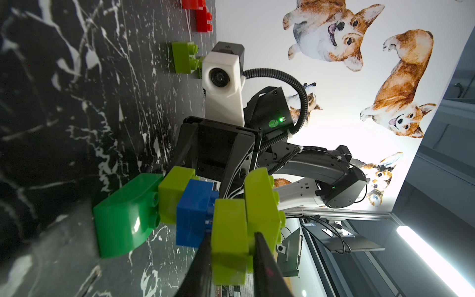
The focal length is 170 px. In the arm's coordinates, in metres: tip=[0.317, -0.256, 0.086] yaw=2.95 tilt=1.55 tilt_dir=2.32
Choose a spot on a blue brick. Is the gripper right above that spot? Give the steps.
Blue brick: at (193, 210)
Spot straight below the gripper: (125, 236)
Gap right in the image ≈ 0.014 m
Gap up in the image ≈ -0.005 m (measured parallel to the ground, though from here the point appears above the landing spot)
Image right, in the arm's axes = (cos(yaw), sin(yaw)) = (cos(2.95), sin(2.95)) = (-0.982, 0.190)
Image up, in the arm's axes = (-sin(yaw), cos(yaw)) = (-0.190, -0.982)
Move = gap right × image right + gap up × image up = 0.014 × (-0.982, 0.190) + (-0.005) × (-0.190, -0.982) = (-0.013, 0.008) m
Goal = tip + move = (0.317, -0.256) + (-0.013, 0.008) = (0.304, -0.248) m
Length of the move = √((-0.013)² + 0.008²) = 0.015 m
Lined up (within 0.02 m)? 0.015 < 0.02, so yes
